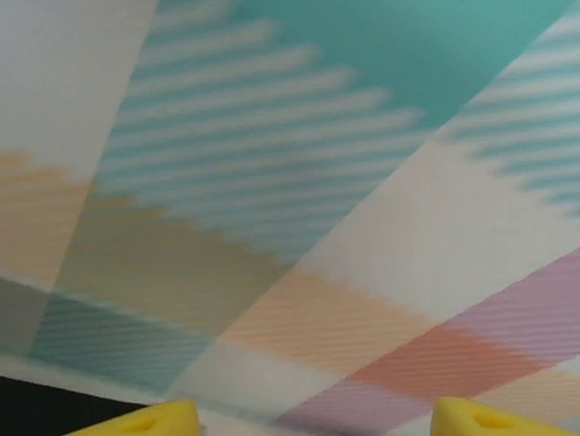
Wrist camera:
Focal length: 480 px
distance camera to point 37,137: 16.5 centimetres.
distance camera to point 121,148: 16.6 centimetres.
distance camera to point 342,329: 25.0 centimetres.
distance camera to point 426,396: 31.6 centimetres.
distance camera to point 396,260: 20.4 centimetres.
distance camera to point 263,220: 18.9 centimetres.
